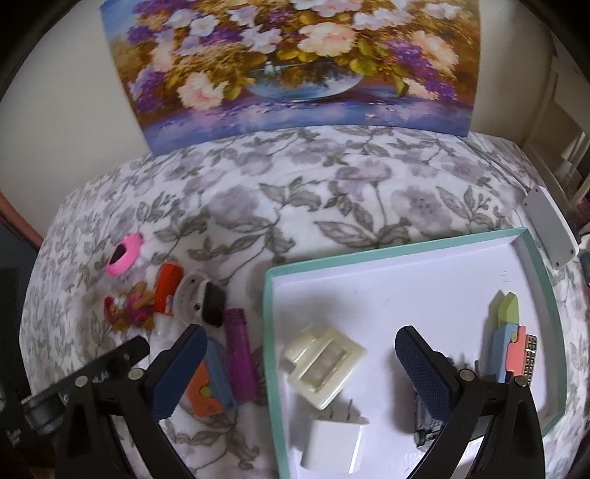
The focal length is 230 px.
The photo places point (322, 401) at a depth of 123 mm.
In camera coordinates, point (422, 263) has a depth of 186 mm.
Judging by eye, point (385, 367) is 153 mm from the camera.
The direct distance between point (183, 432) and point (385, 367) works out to 189 mm.
